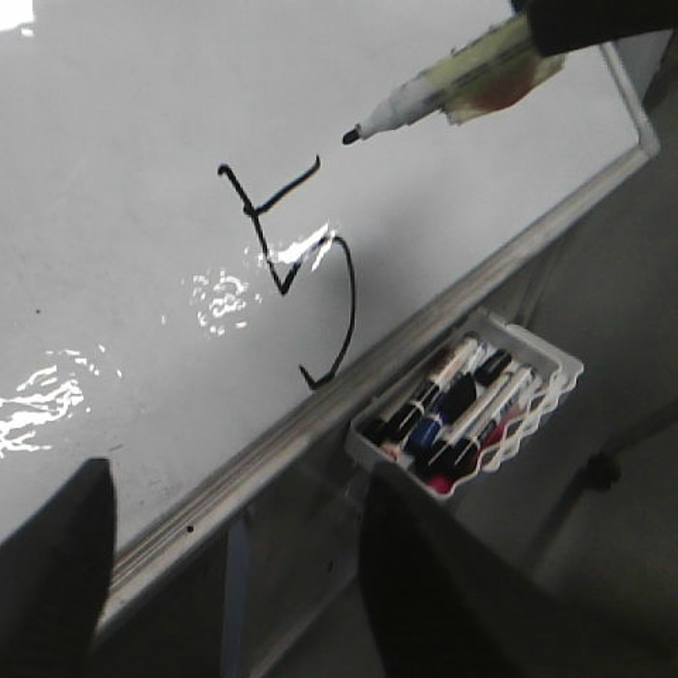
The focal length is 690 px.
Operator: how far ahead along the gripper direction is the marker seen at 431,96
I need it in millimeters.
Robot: That'd be 177 millimeters.
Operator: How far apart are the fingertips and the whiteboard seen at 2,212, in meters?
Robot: Approximately 0.188 meters.
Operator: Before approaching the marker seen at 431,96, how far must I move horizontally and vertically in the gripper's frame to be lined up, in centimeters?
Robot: Move the gripper 7.5 centimeters to the right and 5.5 centimeters up.
